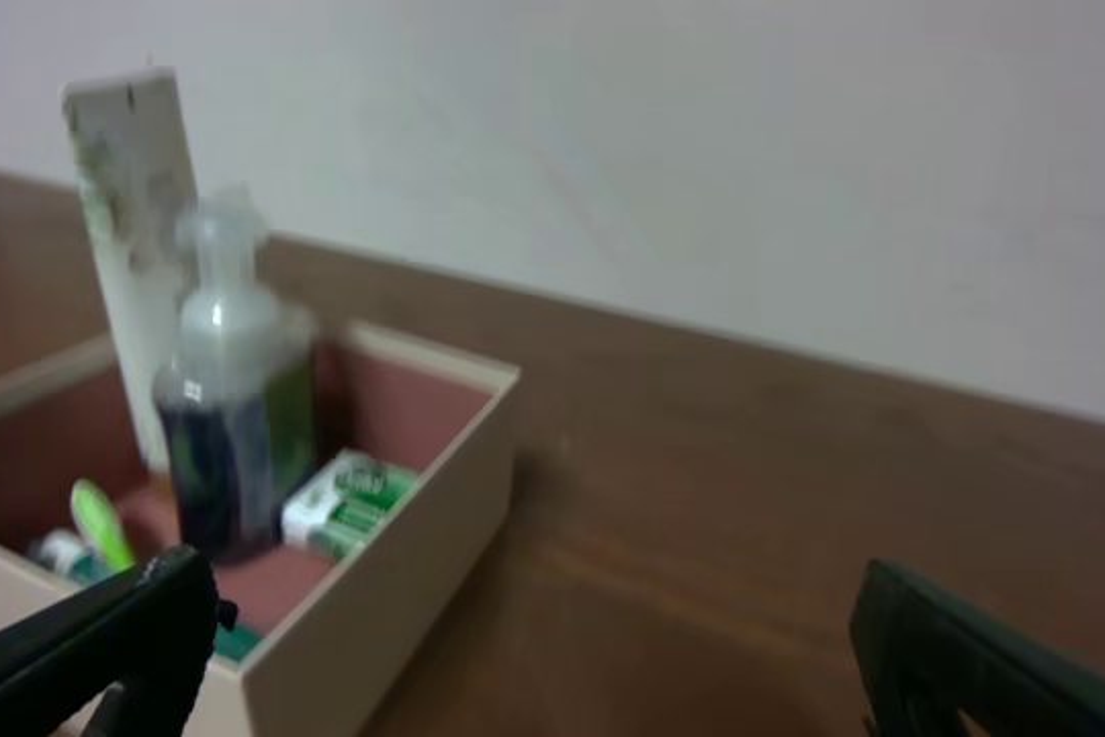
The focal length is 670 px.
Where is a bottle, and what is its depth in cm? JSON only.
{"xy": [234, 385], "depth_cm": 28.1}
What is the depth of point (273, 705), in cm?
19.1
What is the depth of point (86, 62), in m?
0.743
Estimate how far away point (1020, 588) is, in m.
0.357
